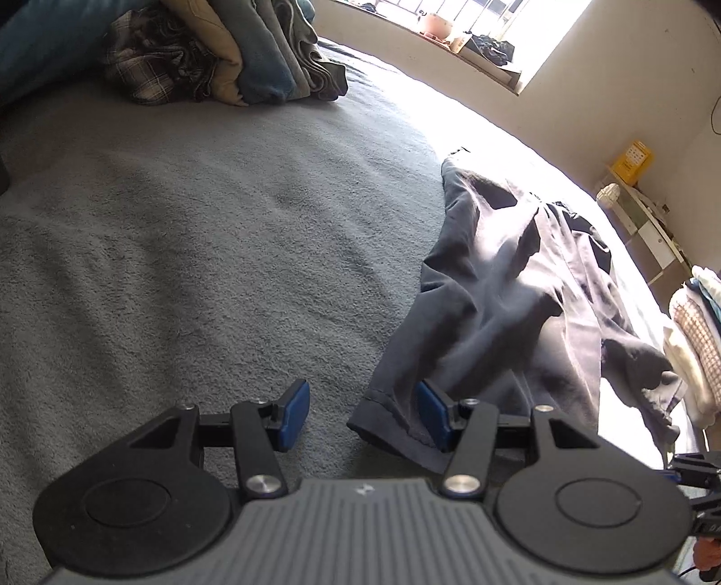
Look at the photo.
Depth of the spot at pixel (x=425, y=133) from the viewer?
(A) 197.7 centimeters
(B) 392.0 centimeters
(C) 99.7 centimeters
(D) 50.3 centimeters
(D) 50.3 centimeters
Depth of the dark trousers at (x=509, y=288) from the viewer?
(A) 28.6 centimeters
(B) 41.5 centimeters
(A) 28.6 centimeters
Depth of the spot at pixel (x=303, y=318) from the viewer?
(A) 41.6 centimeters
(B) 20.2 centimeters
(B) 20.2 centimeters
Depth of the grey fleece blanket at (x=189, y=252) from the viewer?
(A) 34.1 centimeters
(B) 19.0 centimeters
(B) 19.0 centimeters
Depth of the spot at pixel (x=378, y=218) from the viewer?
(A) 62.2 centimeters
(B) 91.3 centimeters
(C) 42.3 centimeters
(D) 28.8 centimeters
(D) 28.8 centimeters
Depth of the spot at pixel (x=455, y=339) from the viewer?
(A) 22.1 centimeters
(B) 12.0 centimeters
(A) 22.1 centimeters
